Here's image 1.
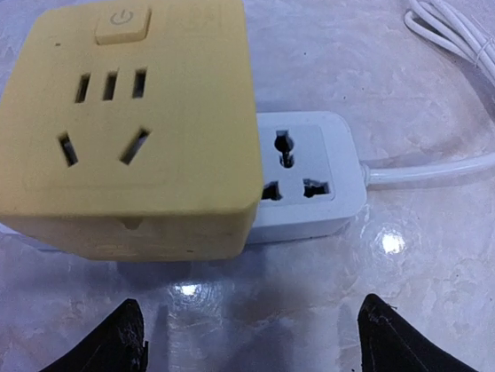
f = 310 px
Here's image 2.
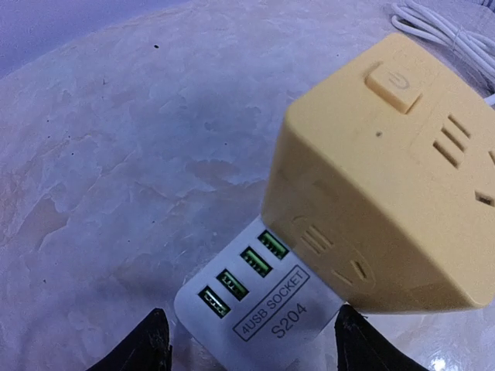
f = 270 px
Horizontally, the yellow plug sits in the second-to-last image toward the left.
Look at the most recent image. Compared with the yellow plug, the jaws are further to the left in the image.
